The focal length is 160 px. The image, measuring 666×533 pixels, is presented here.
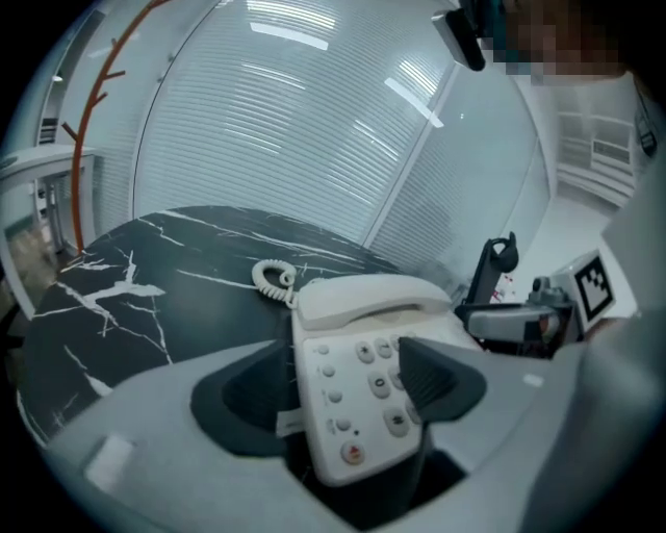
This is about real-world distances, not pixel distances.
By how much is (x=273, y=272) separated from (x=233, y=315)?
0.305 ft

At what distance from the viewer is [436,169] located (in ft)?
1.915

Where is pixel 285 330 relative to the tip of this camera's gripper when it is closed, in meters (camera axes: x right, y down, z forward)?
(-0.060, 0.015, 0.041)

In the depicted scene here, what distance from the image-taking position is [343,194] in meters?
0.576

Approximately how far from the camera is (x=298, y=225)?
1.610 feet

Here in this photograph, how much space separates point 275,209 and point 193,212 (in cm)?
32.0

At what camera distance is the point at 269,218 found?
427mm

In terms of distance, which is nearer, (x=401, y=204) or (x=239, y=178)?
(x=239, y=178)

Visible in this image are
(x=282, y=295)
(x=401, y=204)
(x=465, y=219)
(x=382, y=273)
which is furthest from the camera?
(x=465, y=219)

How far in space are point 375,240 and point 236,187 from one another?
0.609m

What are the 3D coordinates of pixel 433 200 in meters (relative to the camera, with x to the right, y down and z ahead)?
(0.473, -0.315, 0.661)

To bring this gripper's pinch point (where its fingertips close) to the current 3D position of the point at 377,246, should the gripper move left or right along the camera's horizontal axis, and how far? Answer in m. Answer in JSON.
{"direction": "right", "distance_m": 0.185}

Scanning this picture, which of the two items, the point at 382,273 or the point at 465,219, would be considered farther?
the point at 465,219

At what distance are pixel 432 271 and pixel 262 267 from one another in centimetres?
100.2

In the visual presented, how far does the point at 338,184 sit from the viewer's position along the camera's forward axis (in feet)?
1.820

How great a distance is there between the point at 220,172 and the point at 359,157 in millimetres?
511

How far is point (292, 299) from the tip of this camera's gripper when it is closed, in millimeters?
87

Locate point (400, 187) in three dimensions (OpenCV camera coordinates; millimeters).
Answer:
(267, -322, 590)

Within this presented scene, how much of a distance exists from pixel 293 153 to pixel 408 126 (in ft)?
1.551

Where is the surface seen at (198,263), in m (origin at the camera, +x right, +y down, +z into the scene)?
(-0.174, -0.001, 0.161)

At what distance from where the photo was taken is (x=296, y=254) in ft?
1.008

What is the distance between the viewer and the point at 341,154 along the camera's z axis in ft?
1.646

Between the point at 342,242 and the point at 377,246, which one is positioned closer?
the point at 342,242

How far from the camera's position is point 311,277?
0.260 metres

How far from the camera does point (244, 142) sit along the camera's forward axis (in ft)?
1.338

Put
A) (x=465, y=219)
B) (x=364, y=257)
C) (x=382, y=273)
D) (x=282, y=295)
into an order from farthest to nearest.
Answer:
(x=465, y=219) → (x=364, y=257) → (x=382, y=273) → (x=282, y=295)
